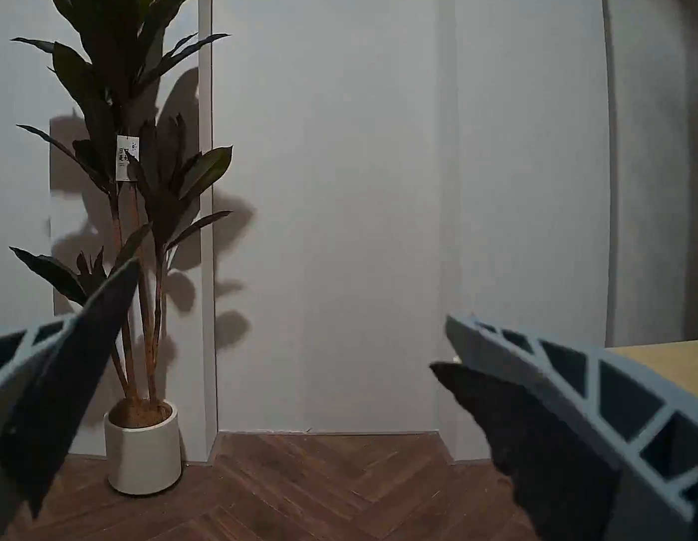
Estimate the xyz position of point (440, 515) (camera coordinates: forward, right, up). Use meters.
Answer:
(1.389, 0.254, -0.670)

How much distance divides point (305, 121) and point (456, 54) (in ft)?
1.767

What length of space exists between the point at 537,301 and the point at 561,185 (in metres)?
0.369

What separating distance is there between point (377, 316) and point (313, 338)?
0.779 feet

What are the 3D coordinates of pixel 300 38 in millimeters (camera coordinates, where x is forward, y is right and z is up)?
(1562, -151, 784)

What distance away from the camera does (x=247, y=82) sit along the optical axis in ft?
5.165

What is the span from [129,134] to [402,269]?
1006 millimetres

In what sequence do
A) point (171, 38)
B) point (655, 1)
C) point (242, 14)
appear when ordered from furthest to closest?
1. point (655, 1)
2. point (242, 14)
3. point (171, 38)

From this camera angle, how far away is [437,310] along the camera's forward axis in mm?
1771

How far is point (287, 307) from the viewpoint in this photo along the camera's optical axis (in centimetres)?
173.0

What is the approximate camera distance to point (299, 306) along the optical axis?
1.733 m

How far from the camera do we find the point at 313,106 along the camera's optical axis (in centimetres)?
160.9

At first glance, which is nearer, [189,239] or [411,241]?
[189,239]

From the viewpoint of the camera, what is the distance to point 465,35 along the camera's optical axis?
56.24 inches

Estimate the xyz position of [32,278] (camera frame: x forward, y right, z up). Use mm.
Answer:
(1615, -1131, -62)

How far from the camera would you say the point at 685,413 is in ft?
0.238

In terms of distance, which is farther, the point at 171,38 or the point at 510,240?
the point at 510,240

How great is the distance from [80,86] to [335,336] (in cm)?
115.4

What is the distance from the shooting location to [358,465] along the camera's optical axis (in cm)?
162.5

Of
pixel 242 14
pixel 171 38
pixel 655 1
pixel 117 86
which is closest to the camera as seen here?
pixel 117 86

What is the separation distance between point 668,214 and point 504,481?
3.668 ft

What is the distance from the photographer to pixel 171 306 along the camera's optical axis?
1.505 metres

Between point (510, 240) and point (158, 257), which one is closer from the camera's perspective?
point (158, 257)
